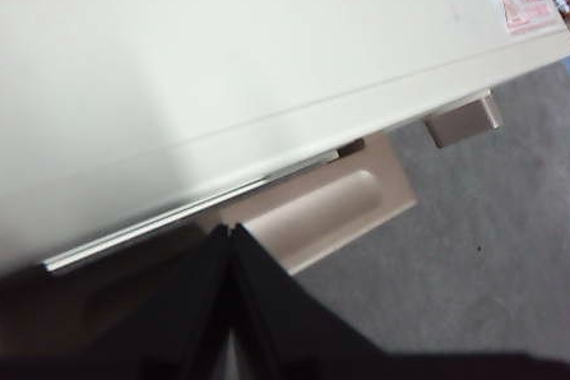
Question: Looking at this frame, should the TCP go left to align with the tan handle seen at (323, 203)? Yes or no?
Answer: no

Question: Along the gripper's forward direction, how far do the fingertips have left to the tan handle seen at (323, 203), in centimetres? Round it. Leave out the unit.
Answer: 4

